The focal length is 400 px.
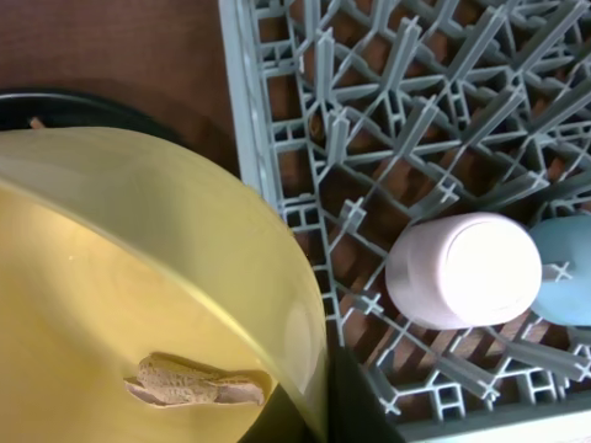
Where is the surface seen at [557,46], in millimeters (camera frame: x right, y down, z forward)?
(210, -141, 304)

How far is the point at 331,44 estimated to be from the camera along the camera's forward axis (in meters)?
0.241

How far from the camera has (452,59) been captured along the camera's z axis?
323 millimetres

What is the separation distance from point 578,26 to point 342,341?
12.31 inches

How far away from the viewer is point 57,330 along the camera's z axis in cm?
13.1

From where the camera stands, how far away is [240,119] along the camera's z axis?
0.225m

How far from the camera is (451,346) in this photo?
28.1 cm

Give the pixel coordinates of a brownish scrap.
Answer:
(198, 384)

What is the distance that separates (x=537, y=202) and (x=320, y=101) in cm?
18.6

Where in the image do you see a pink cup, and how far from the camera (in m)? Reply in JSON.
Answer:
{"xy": [463, 271], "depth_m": 0.195}

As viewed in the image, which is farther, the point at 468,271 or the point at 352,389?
the point at 468,271

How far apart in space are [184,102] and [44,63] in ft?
0.415

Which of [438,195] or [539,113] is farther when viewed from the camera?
[539,113]

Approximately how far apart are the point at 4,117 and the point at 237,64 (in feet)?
0.722

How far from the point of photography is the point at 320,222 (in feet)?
0.980

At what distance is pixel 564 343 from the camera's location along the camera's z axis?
0.946ft

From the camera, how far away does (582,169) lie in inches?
11.51

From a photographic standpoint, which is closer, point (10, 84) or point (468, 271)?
point (468, 271)

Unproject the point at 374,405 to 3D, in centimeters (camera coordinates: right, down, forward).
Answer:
(1.3, 3.0, 6.5)
